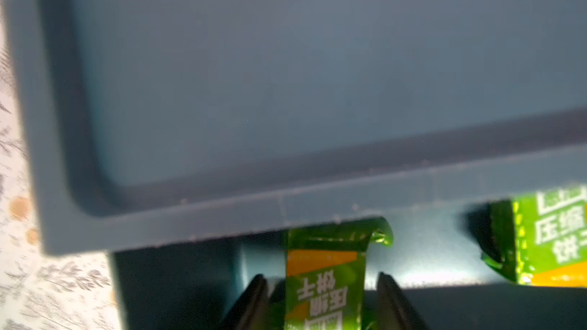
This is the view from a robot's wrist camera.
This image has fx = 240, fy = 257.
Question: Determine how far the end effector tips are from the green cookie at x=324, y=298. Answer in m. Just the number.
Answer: 0.012

